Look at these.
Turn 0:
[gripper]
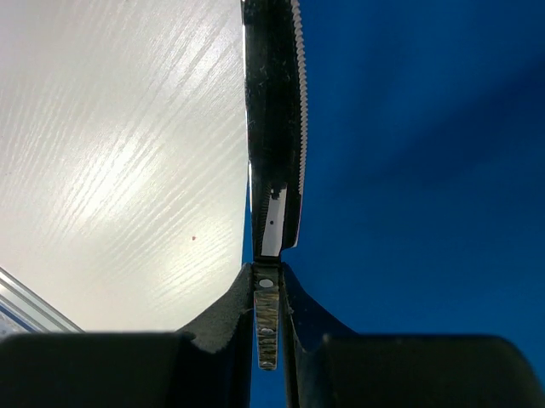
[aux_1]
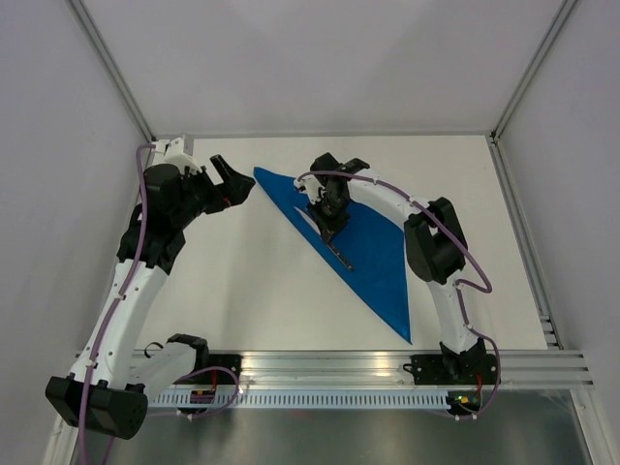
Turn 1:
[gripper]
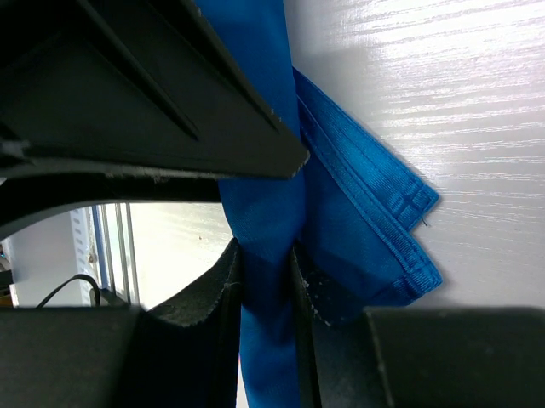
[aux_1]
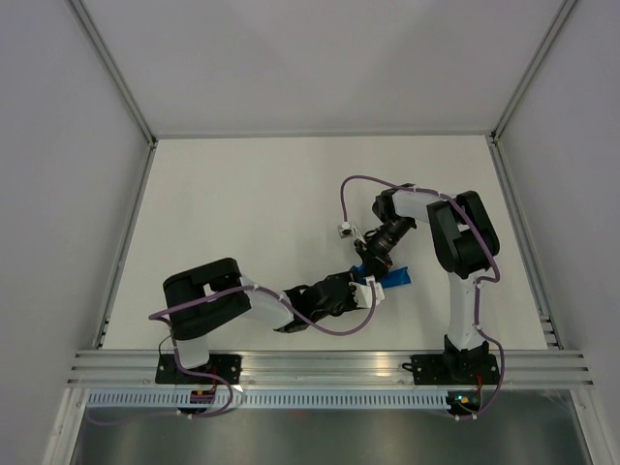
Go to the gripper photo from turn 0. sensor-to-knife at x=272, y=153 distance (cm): 9.8
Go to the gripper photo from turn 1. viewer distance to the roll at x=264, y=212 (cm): 12.7
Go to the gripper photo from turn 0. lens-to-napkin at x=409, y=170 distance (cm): 15.4
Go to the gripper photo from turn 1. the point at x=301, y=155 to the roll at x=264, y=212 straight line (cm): 3.0
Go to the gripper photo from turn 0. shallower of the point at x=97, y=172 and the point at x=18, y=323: point at x=97, y=172
